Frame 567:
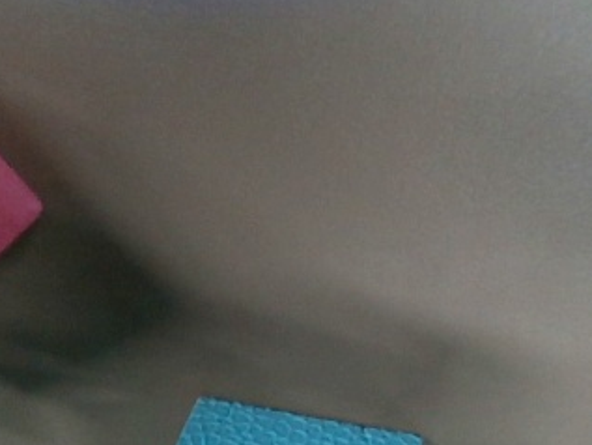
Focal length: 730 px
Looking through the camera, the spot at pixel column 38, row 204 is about 0.162 meters away.
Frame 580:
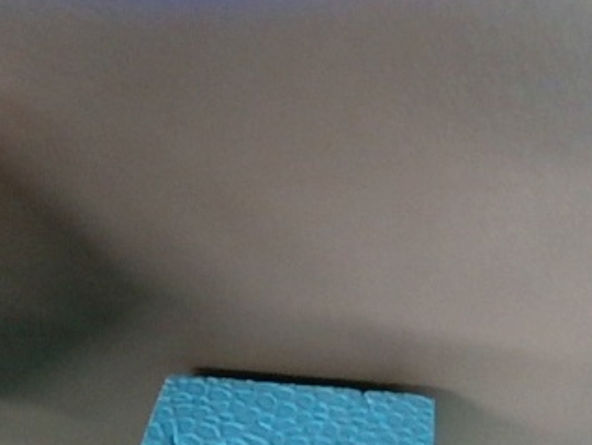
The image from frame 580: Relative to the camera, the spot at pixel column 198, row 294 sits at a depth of 0.150 meters.
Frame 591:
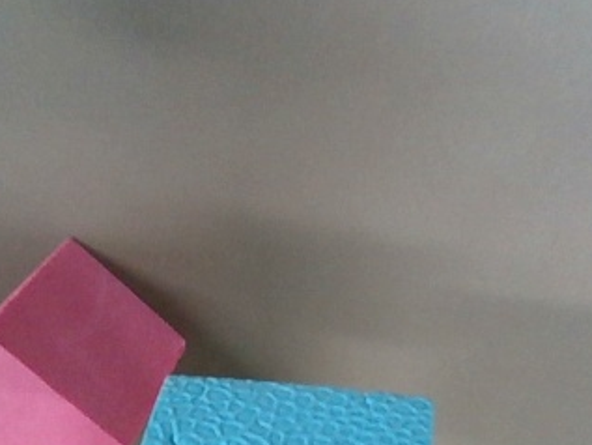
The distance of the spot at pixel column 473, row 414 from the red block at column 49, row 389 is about 0.150 meters.
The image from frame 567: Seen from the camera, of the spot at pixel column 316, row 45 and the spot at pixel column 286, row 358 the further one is the spot at pixel column 286, row 358.
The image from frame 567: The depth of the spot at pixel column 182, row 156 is 0.150 meters.
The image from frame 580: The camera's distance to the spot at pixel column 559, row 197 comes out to 0.126 meters.
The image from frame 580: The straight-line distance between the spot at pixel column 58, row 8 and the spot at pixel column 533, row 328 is 0.104 meters.
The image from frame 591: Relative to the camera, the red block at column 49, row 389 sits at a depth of 0.223 meters.
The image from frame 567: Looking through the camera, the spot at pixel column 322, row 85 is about 0.138 meters away.
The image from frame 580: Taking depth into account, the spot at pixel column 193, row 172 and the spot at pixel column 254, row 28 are 0.030 meters apart.
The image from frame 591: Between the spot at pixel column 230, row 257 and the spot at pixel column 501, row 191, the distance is 0.095 meters.
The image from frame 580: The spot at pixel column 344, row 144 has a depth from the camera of 0.127 meters.
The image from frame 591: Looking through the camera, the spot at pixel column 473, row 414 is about 0.264 meters away.
